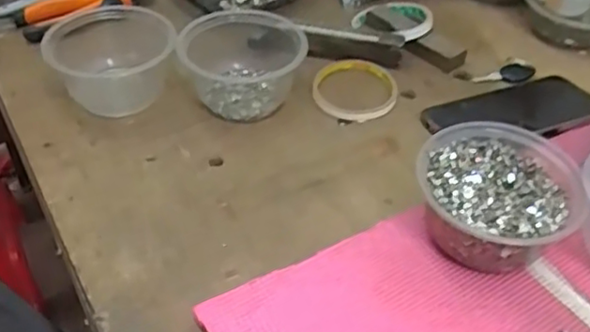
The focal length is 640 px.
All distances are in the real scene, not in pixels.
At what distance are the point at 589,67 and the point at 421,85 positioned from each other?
20.3cm

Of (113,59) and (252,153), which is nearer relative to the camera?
(252,153)

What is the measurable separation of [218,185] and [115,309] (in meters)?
0.136

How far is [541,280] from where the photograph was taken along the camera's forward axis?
0.453m

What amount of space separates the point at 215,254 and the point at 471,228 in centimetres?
18.5

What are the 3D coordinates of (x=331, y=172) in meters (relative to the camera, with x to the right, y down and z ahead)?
(0.031, 0.005, 0.544)

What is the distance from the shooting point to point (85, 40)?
0.648m

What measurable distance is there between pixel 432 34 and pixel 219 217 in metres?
0.322

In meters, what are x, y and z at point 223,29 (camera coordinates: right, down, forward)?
(-0.069, -0.133, 0.619)

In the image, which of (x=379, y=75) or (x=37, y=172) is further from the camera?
(x=379, y=75)

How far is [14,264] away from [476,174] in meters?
0.967

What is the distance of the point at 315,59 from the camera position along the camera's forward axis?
0.647m

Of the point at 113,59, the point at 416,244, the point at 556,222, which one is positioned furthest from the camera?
the point at 113,59

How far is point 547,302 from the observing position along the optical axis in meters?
0.442

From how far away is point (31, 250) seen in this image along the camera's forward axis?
1.429 metres

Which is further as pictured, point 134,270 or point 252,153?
point 252,153

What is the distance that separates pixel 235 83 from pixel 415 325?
0.964 ft

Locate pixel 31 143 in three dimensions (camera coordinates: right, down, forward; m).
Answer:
(-0.232, -0.020, 0.561)

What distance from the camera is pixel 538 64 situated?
0.697 m

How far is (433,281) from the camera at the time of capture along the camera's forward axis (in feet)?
1.483

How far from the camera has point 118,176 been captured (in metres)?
0.530

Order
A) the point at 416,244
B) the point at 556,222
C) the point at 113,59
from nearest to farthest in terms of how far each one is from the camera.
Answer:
the point at 556,222
the point at 416,244
the point at 113,59

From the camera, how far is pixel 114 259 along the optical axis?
466 millimetres
